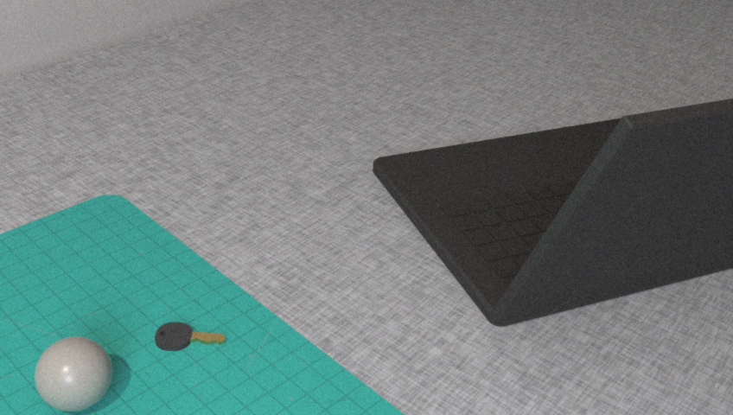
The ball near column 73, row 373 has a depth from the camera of 41.8 cm.
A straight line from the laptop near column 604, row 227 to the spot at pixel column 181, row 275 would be 27.8 cm long.
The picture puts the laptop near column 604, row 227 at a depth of 43.9 cm.
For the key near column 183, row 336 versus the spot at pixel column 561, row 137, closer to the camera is the key near column 183, row 336.
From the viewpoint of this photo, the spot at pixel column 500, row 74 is 84.8 cm away.
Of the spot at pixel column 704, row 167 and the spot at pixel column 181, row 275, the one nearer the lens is the spot at pixel column 704, row 167.
